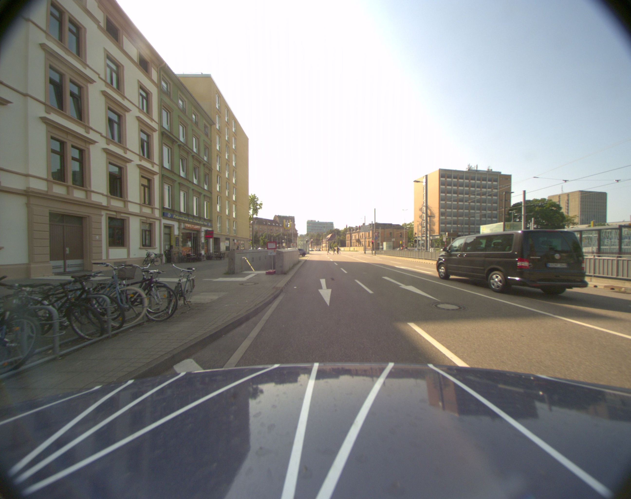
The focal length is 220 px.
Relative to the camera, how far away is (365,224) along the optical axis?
5321cm

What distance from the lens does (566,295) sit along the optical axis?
5.28 metres

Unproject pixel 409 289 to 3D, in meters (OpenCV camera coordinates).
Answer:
(3.48, 1.40, 8.29)

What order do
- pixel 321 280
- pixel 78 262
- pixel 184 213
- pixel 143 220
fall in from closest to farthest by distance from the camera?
pixel 321 280 < pixel 78 262 < pixel 143 220 < pixel 184 213

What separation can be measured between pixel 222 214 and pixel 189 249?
29.0ft

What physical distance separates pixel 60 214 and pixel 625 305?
22.4 metres

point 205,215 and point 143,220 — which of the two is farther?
point 205,215

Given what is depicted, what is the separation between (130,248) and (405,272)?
18.7 meters

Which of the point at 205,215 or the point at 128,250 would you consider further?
the point at 205,215

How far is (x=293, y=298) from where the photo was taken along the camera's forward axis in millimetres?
7481

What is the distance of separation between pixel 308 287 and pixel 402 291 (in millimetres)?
3723

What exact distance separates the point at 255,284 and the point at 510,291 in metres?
8.81

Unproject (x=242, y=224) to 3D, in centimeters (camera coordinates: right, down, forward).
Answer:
(-1297, -474, 3872)

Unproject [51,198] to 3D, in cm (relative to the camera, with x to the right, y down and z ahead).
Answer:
(-1267, -254, 1059)

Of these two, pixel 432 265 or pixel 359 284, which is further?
pixel 432 265

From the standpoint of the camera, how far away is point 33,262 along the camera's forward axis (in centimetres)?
1008

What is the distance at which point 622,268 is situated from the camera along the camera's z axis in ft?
27.1

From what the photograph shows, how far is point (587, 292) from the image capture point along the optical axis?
5.39m

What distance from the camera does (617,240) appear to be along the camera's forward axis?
53.3 ft

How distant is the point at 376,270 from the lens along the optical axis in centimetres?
1475

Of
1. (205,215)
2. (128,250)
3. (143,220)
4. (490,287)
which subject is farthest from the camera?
(205,215)

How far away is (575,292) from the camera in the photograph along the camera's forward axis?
17.6ft

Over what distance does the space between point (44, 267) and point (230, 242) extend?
23.3 m
